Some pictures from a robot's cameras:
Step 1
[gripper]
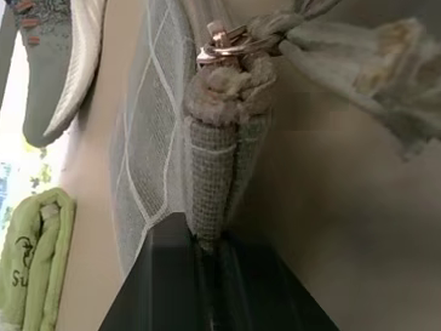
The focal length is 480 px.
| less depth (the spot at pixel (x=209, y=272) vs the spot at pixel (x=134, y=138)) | The spot at pixel (x=209, y=272) |
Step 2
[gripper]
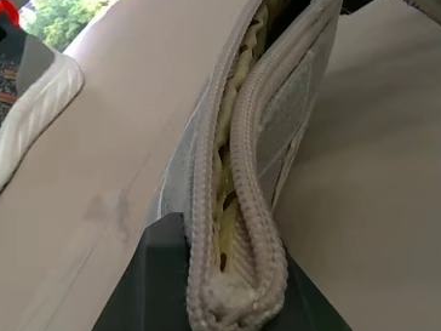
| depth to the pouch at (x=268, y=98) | 10 centimeters |
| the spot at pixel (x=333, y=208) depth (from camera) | 15 centimeters |
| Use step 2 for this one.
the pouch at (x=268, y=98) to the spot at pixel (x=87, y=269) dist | 16 centimeters |
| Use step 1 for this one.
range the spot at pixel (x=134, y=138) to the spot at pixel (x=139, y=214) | 3 centimeters |
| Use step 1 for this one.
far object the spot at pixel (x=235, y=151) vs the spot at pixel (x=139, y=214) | The spot at pixel (x=139, y=214) |
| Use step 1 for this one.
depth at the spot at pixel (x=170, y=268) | 7 centimeters |
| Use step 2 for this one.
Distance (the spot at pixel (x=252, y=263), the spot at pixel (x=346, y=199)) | 9 centimeters |
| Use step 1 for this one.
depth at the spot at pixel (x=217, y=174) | 7 centimeters |
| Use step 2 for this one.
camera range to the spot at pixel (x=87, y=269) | 23 centimeters |
